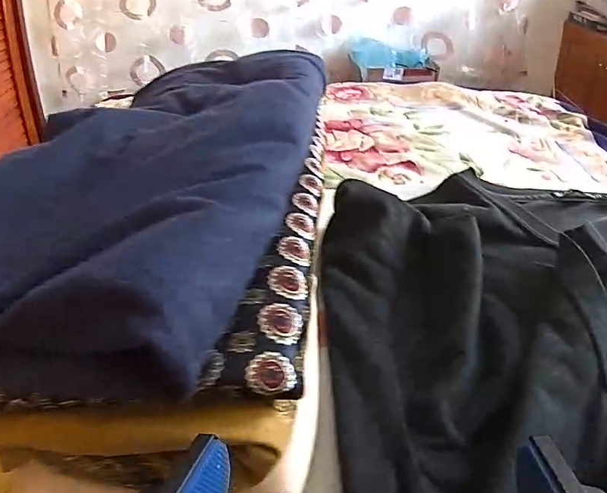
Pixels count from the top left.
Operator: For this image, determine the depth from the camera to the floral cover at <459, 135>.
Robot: 41.1 inches
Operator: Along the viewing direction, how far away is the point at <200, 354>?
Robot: 4.9 inches
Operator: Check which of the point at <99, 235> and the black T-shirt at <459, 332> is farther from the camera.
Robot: The black T-shirt at <459, 332>
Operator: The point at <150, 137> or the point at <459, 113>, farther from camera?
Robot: The point at <459, 113>
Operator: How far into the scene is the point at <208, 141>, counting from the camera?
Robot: 7.7 inches
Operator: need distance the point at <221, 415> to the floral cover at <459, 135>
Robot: 40.8 inches
